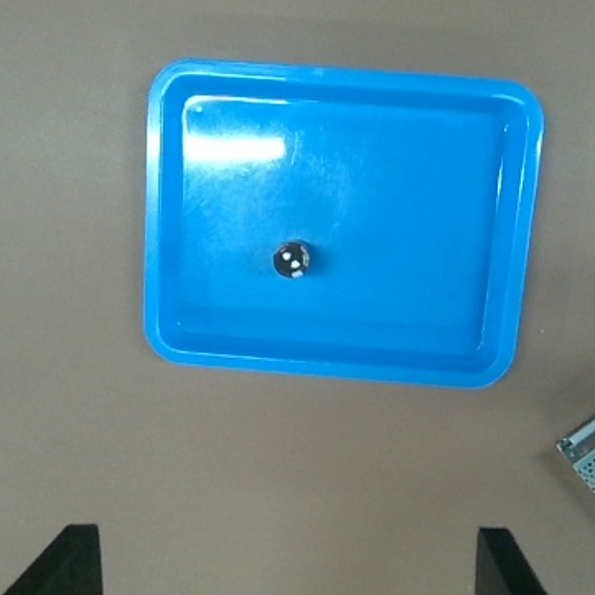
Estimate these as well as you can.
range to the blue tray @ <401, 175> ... 569 millimeters
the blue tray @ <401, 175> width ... 329 millimeters
